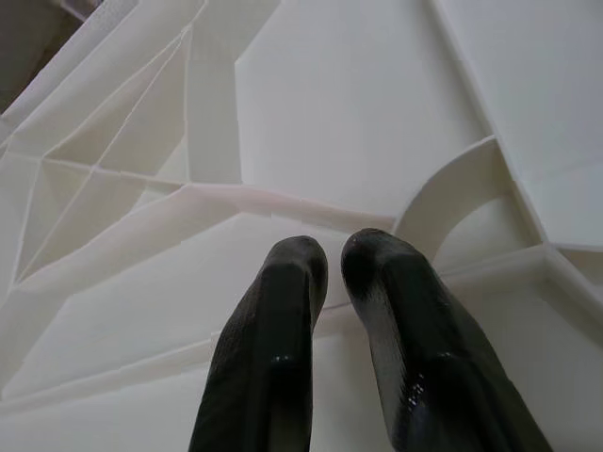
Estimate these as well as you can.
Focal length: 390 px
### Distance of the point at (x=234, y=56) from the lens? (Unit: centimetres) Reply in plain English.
The point at (x=234, y=56) has a depth from the camera of 19.3 cm.

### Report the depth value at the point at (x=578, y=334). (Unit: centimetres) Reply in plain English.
The estimated depth of the point at (x=578, y=334) from the camera is 8.2 cm.

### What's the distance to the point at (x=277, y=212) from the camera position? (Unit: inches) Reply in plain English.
The camera is separated from the point at (x=277, y=212) by 5.5 in.

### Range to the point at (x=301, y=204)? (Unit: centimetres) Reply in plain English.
Along the camera's viewing axis, the point at (x=301, y=204) is 13.1 cm out.

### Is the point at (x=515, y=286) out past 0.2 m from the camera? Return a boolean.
False

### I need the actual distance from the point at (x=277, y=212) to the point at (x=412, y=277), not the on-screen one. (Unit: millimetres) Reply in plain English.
The real-world distance between the point at (x=277, y=212) and the point at (x=412, y=277) is approximately 78 mm.

